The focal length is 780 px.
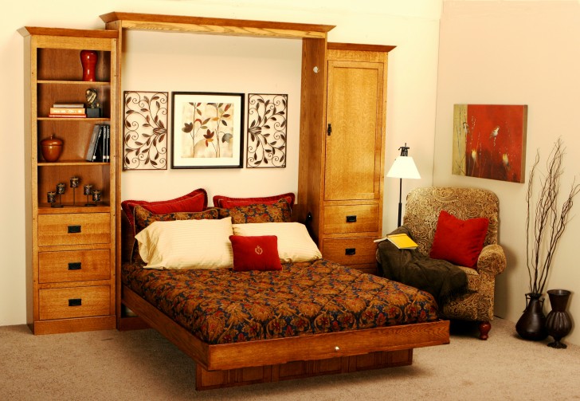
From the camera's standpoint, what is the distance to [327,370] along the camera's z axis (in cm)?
451

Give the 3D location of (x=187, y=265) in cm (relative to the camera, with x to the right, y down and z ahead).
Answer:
(-68, 43, 517)

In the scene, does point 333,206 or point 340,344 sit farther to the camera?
point 333,206

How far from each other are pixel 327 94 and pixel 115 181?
1684mm

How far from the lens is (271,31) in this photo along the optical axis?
18.3 feet

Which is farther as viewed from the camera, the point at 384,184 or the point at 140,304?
the point at 384,184

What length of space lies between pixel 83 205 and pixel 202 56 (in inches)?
55.6

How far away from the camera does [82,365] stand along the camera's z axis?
4652 millimetres

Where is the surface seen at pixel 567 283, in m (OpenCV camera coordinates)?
(1.89, 0.57, 5.35)

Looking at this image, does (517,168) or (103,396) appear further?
(517,168)

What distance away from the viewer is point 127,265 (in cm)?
544

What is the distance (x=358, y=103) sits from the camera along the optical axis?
19.8 ft

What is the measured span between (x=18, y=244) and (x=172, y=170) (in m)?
1.21

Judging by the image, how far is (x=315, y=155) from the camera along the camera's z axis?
19.6 ft

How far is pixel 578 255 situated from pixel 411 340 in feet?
4.95

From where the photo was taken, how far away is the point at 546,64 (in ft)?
18.1

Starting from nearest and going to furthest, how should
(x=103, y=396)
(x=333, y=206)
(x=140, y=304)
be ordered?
(x=103, y=396) → (x=140, y=304) → (x=333, y=206)

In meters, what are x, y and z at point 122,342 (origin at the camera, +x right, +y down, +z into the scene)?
(-1.10, 0.93, 5.16)

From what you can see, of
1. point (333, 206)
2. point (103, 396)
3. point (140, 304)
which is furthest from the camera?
point (333, 206)

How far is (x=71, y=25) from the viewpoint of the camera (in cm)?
542

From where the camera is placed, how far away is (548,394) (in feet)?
14.3

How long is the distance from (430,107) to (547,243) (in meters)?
1.69

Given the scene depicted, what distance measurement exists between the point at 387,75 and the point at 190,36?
1.61 meters
